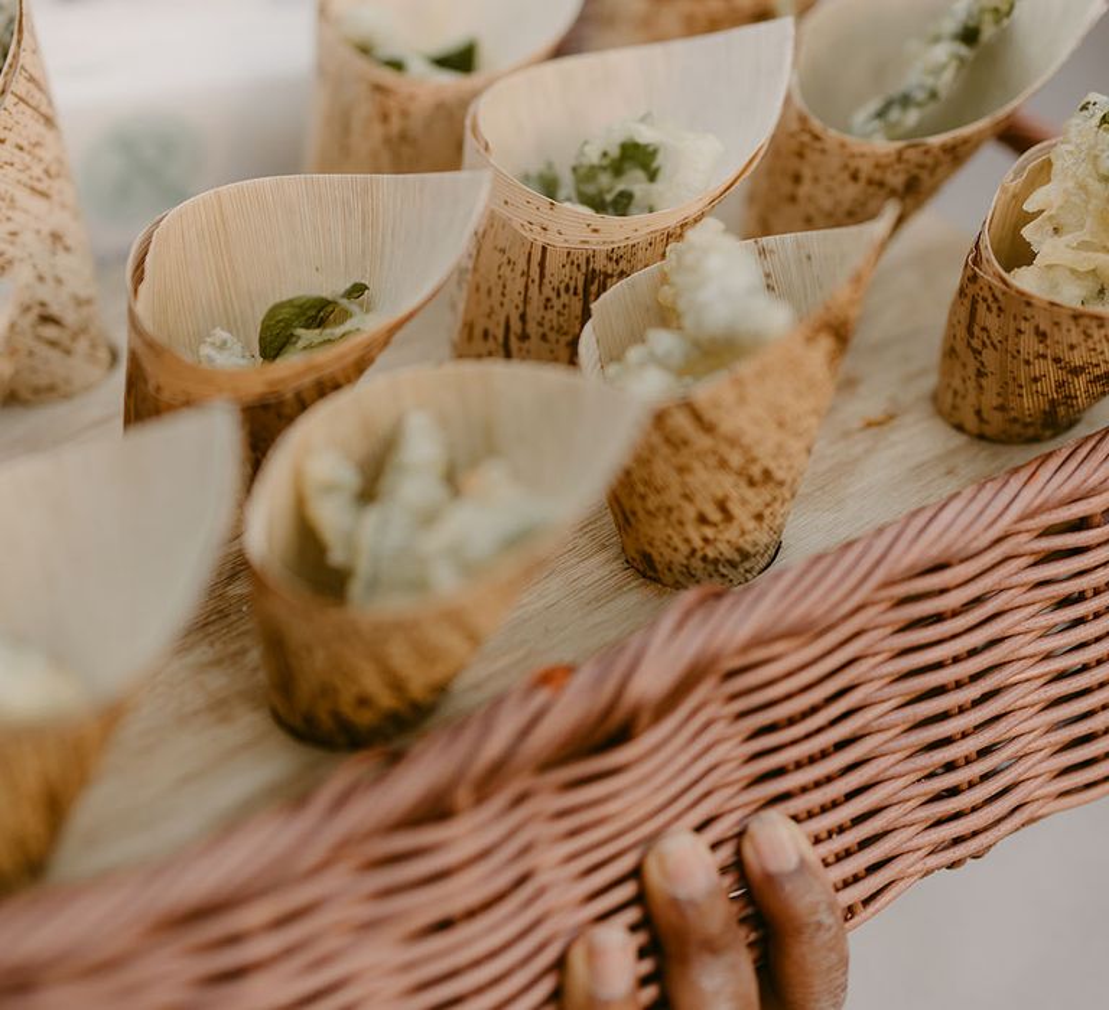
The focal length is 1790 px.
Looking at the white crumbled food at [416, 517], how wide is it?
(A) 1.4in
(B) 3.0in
(A)
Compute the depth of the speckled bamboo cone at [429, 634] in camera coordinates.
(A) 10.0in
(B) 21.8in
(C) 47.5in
(A)
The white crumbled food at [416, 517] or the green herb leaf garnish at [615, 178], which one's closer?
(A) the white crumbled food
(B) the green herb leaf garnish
(A)
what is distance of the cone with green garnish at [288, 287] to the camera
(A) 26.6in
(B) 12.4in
(B)
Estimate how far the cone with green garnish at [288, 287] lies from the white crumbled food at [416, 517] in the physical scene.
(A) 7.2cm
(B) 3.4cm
(A)
